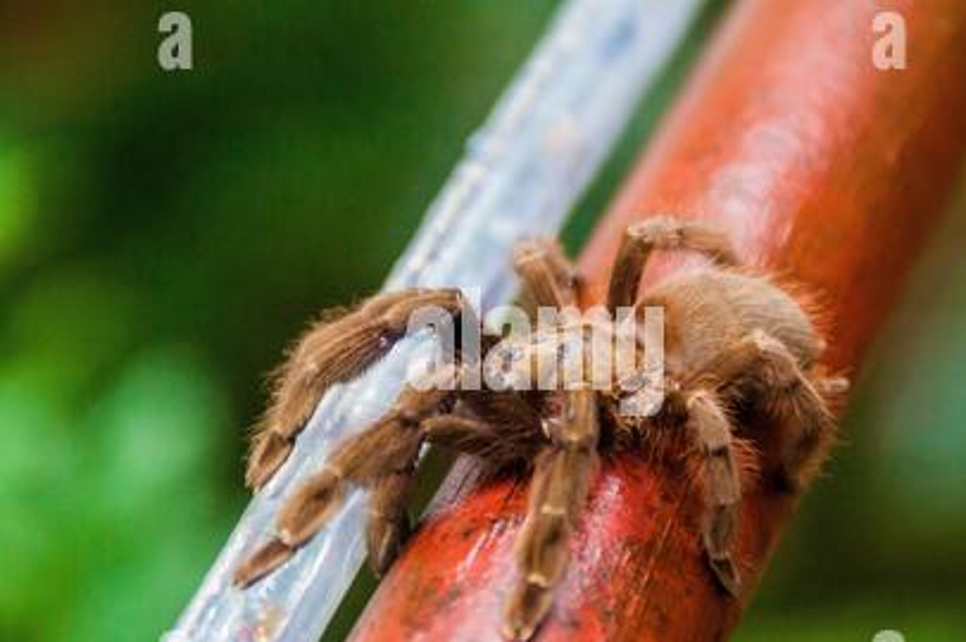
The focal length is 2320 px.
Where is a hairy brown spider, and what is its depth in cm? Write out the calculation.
Position in the image: (574, 417)
Opposite edges: (246, 474), (817, 360)
Apparent size = √((817 − 246)² + (474 − 360)²) = 582 px
True size ≈ 10.5 cm
Depth = focal length × true size / apparent size = 2320 × 10.5 / 582 = 41.9 cm
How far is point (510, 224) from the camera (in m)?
0.480
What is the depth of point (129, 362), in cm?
55.8
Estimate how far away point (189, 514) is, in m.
0.545
